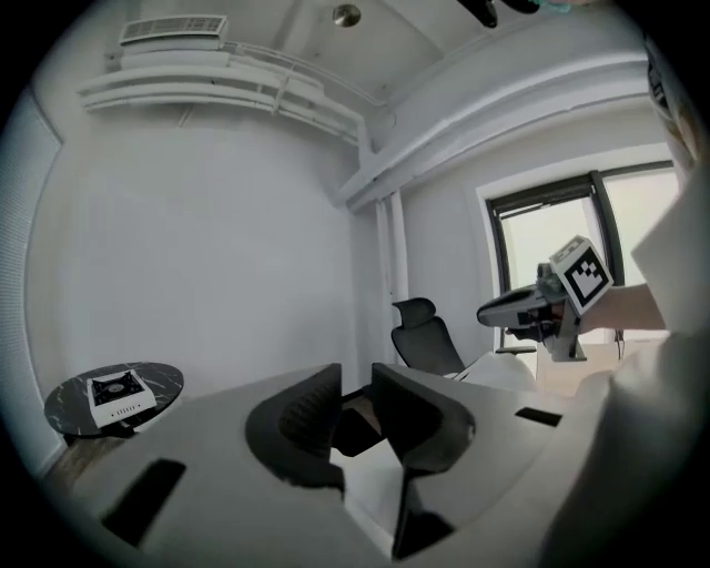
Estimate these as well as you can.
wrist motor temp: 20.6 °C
I'm trying to figure out how much farther back the point at x=261, y=352 is than the point at x=201, y=310. Any idea?
0.22 m

Depth order question: does the point at x=440, y=251 come after the point at x=392, y=272 going away from the camera? (Y/N)
N

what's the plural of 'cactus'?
The plural of 'cactus' is 'cacti' or 'cactuses'.

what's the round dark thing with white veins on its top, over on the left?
A marble-look table

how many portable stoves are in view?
There is one portable stove.

Give the depth of the chair at x=426, y=340 relative to the camera.
0.93 m

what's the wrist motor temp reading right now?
20.6 °C

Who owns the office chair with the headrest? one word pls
Unknown

